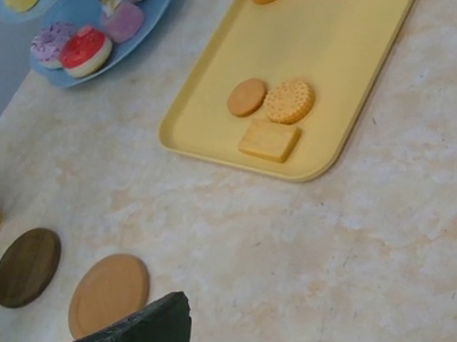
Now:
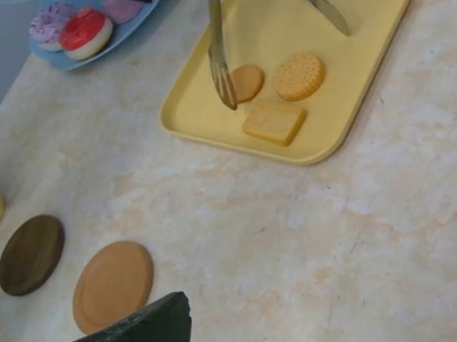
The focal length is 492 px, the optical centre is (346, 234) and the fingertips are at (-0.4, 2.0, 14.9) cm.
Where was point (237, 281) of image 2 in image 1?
[232, 293]
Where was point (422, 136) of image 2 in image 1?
[412, 155]
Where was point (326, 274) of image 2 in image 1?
[319, 287]
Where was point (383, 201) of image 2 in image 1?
[375, 217]
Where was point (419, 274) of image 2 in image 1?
[408, 287]
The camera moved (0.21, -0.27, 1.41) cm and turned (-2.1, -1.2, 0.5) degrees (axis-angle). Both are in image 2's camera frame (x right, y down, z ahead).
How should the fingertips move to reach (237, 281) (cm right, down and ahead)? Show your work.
In image 1: (232, 293)
Lens distortion: small
With the camera's turn undone = (232, 293) rotated by (2.1, 1.2, -0.5) degrees = (244, 275)
Parallax in x = 244 - 237 = 7 px, too small to triangulate
Estimated depth ≈ 39.3 cm
Right of the camera = (x - centre x) × depth / focal length = (237 - 346) × 39.3 / 492 = -8.7 cm
Down from the camera = (y - centre y) × depth / focal length = (281 - 234) × 39.3 / 492 = 3.8 cm
Offset = (right, down, depth) - fingertips = (-8.7, 3.8, 39.3) - (-0.4, 2.0, 14.9) = (-8.3, 1.8, 24.4) cm
Between the fingers? no
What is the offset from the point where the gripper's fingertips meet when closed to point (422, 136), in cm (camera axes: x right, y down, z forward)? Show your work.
In image 1: (412, 155)
Lens distortion: small
With the camera's turn undone = (412, 155) rotated by (2.1, 1.2, -0.5) degrees = (422, 135)
Parallax in y = 135 - 136 = -1 px, too small to triangulate
Estimated depth ≈ 37.3 cm
Right of the camera = (x - centre x) × depth / focal length = (422 - 346) × 37.3 / 492 = 5.8 cm
Down from the camera = (y - centre y) × depth / focal length = (136 - 234) × 37.3 / 492 = -7.4 cm
Offset = (right, down, depth) - fingertips = (5.8, -7.4, 37.3) - (-0.4, 2.0, 14.9) = (6.2, -9.4, 22.4) cm
Between the fingers? no
